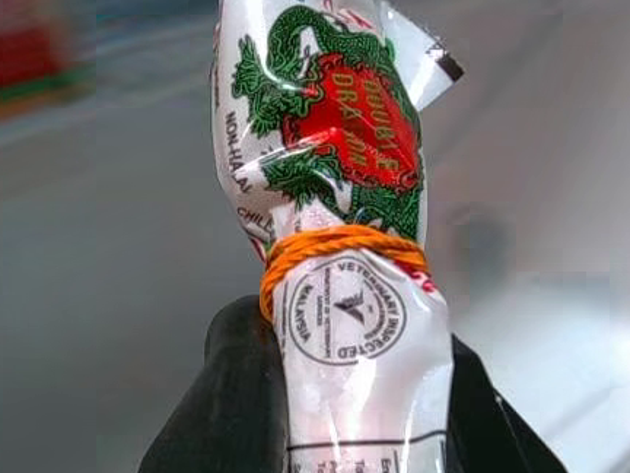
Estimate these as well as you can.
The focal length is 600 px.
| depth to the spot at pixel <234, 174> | 3.2 in |
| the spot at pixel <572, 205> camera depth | 13.4 in |
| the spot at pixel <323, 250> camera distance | 2.9 in |
